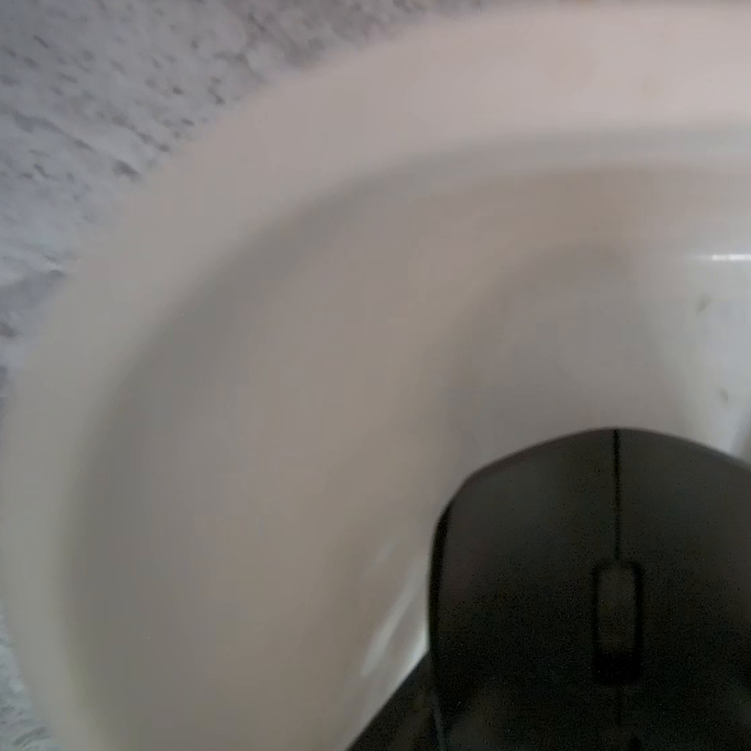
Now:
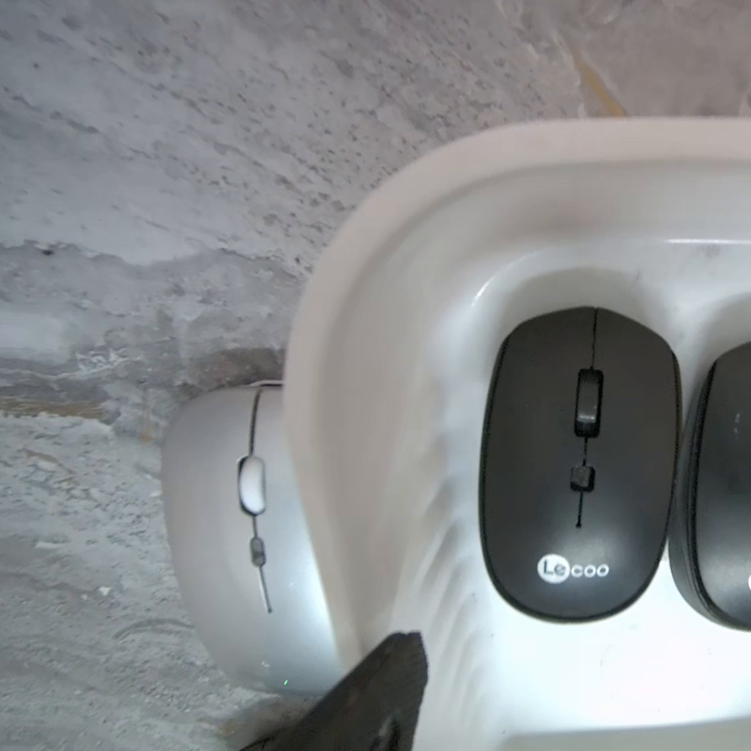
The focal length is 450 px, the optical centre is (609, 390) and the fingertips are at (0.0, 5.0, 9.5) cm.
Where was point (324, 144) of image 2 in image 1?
[174, 111]
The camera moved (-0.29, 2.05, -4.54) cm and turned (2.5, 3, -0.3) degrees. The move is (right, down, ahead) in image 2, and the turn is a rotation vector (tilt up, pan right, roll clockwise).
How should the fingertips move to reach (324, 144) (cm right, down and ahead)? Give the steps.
Match in image 1: (174, 111)
Lens distortion: small
Without the rotation = (174, 111) rotated by (-2.5, -3, 0.3) degrees = (140, 121)
Disparity in x = 140 - 324 = -184 px
Pixels from centre = 140 - 609 = -469 px
Depth = (focal length * move right - pixels from centre * move ahead) / disparity = (450 * (-0.29) - (-469) * (-4.54)) / (-184) = (-130.5 - 2129.26) / (-184) = -2259.76 / (-184) = 12.3 cm
Right of the camera ~ -7.8 cm
Down from the camera ~ -6.3 cm
Offset = (right, down, depth) - fingertips = (-7.8, -6.3, 12.3) - (0.0, 5.0, 9.5) = (-7.8, -11.3, 2.8) cm
Would the fingertips close on that exact spot? no
